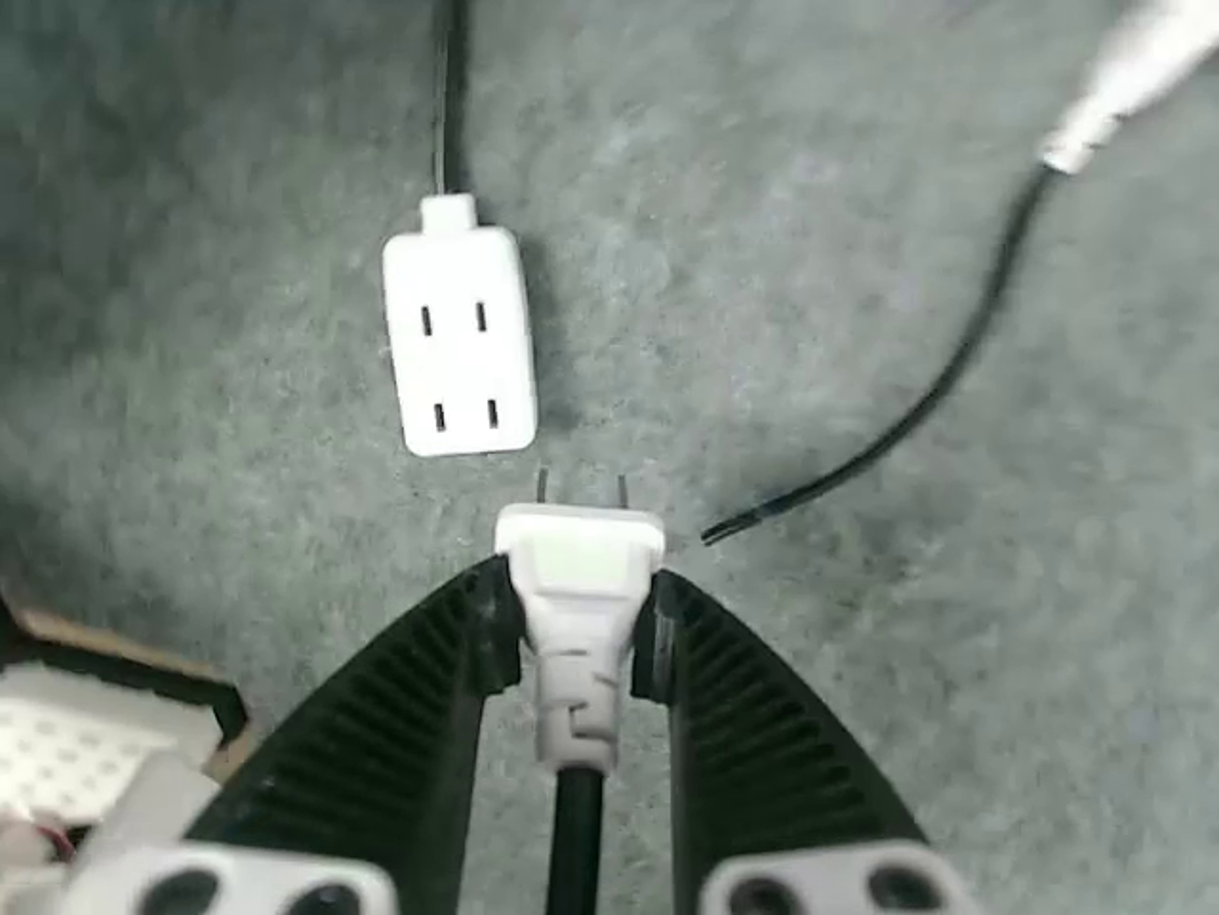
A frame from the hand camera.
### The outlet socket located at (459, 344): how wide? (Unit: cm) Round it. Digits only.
3

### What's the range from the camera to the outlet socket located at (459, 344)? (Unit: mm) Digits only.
188

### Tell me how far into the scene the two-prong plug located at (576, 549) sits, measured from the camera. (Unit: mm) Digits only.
126

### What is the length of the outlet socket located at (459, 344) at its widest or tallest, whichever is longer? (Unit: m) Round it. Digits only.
0.06

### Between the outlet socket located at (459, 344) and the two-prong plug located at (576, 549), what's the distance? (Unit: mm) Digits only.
78

